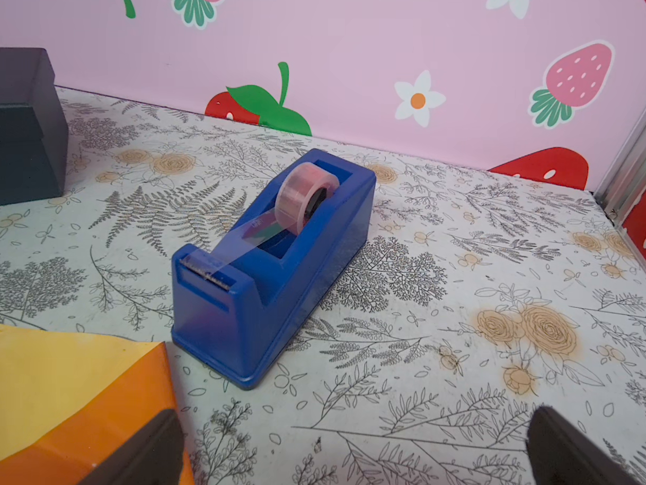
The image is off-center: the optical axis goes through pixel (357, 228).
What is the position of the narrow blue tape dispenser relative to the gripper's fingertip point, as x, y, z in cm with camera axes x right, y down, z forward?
(-5.0, -2.2, 7.8)
